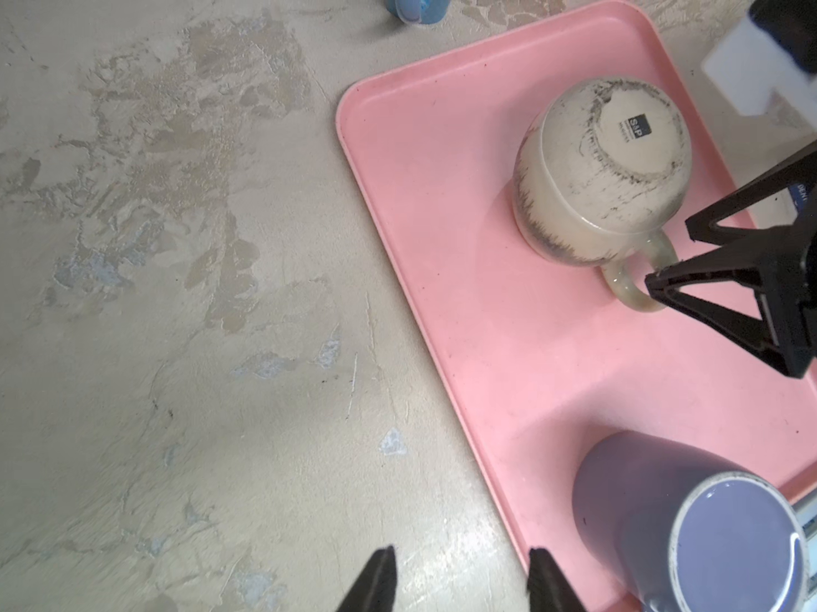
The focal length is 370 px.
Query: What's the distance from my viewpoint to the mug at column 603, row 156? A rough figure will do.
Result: about 19 centimetres
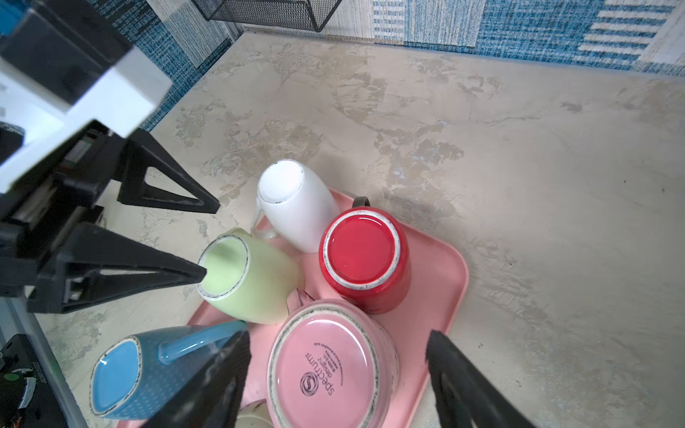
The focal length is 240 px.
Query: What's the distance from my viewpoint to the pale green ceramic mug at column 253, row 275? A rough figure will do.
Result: about 22 centimetres
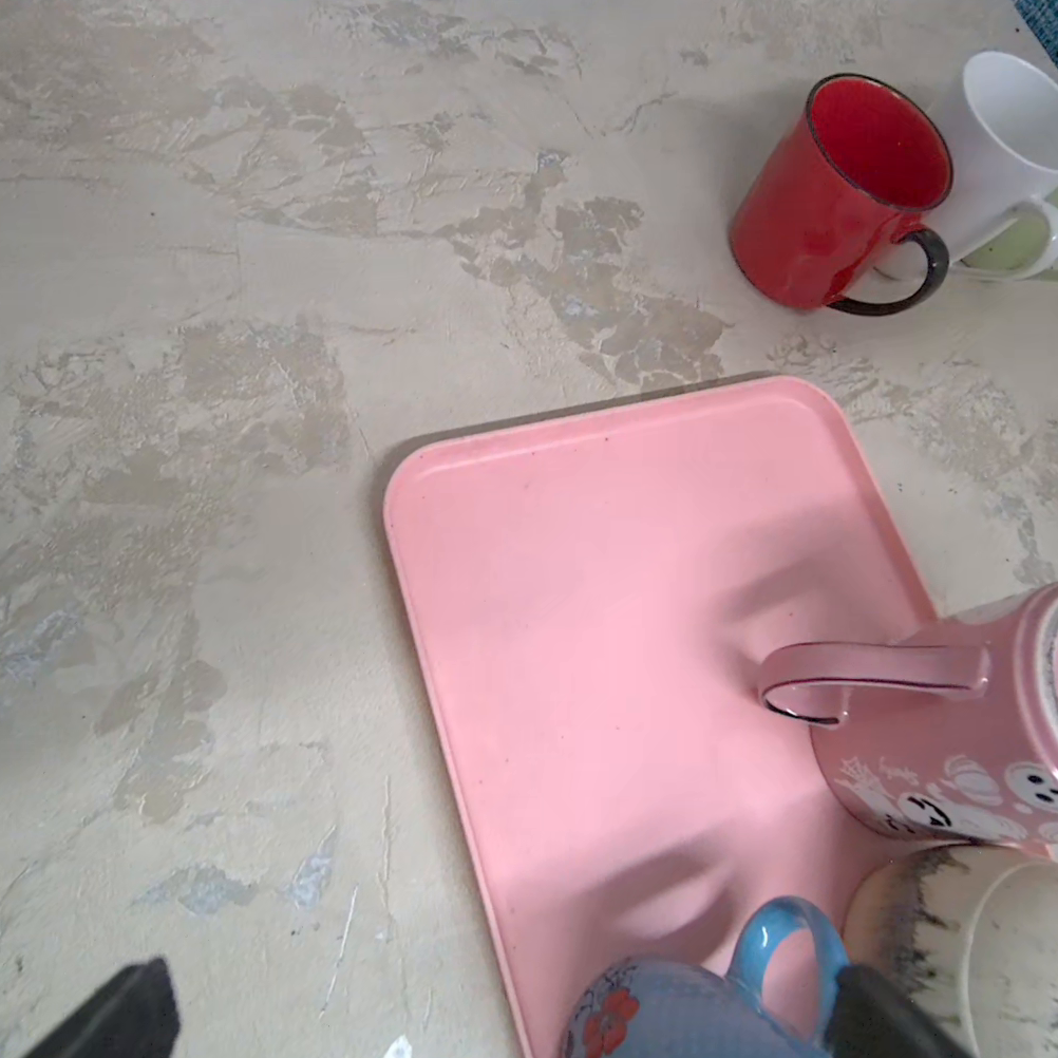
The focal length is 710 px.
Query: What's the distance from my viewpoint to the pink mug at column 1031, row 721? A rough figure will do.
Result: about 24 centimetres
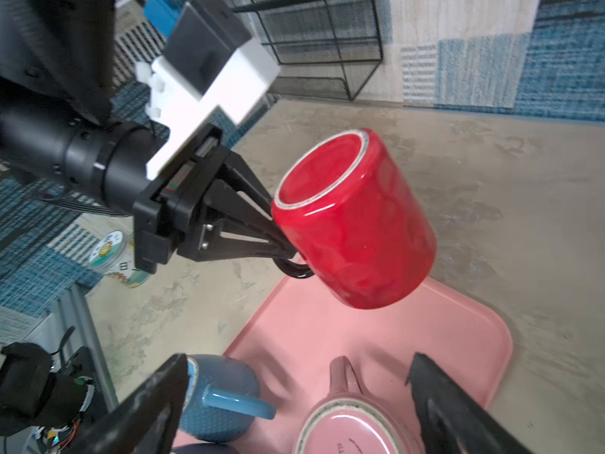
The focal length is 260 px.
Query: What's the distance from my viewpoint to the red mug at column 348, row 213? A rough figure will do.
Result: about 13 centimetres
